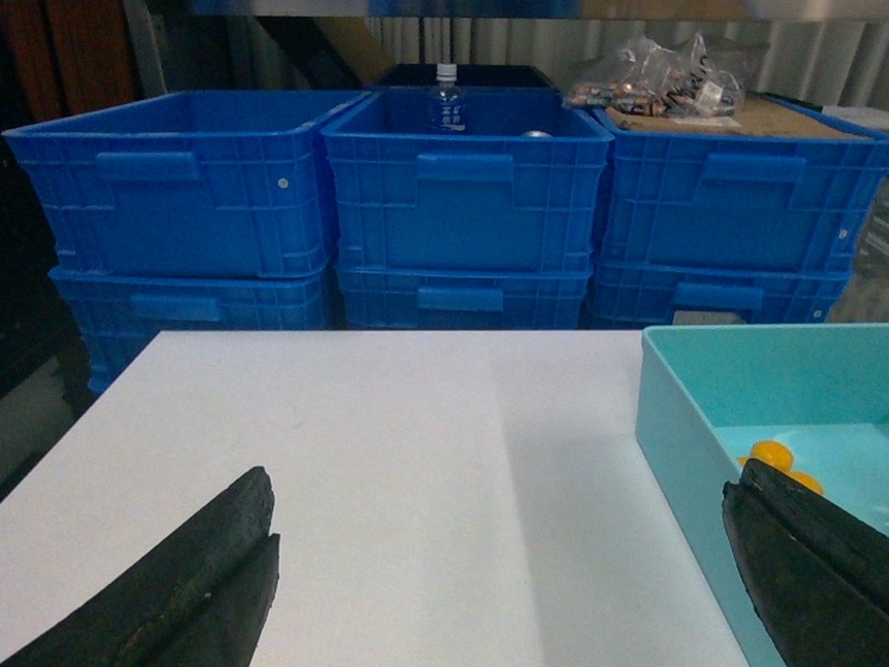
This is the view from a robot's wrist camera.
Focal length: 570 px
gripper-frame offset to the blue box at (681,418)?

Right by 14.1cm, down by 16.2cm, forward by 22.8cm.

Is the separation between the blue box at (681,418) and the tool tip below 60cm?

Yes.

